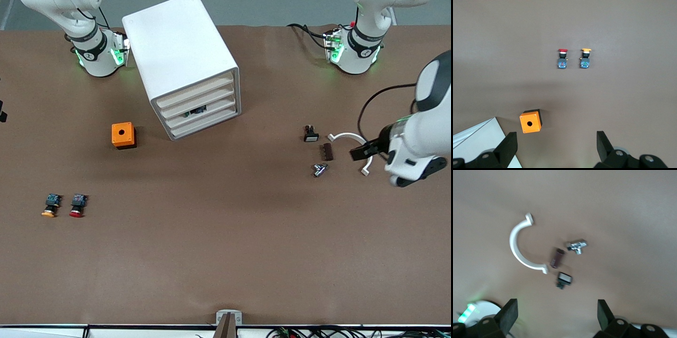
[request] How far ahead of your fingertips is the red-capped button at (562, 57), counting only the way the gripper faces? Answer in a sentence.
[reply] The red-capped button at (562, 57) is 40.0 centimeters ahead.
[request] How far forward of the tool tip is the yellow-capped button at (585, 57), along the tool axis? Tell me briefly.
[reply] Something like 39.8 centimeters.
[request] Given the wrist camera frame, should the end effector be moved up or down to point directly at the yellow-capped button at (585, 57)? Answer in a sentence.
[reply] It has to go up to point at the yellow-capped button at (585, 57).
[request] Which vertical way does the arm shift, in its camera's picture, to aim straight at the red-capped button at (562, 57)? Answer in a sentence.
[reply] The gripper should go up.
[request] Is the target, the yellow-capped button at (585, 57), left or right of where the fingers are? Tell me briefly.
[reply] The yellow-capped button at (585, 57)? right.
